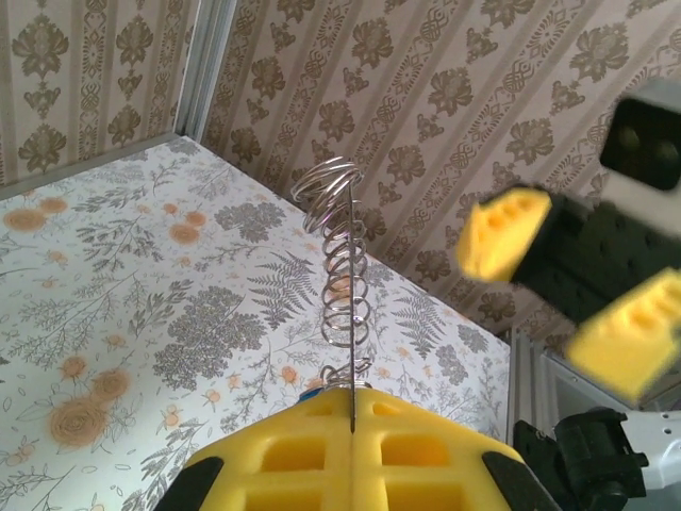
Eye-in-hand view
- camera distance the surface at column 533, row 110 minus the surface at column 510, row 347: -13.3 cm
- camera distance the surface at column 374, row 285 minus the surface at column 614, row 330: 52.3 cm
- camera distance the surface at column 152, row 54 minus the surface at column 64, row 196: 9.6 cm
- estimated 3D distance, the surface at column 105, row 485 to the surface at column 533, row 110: 67.2 cm
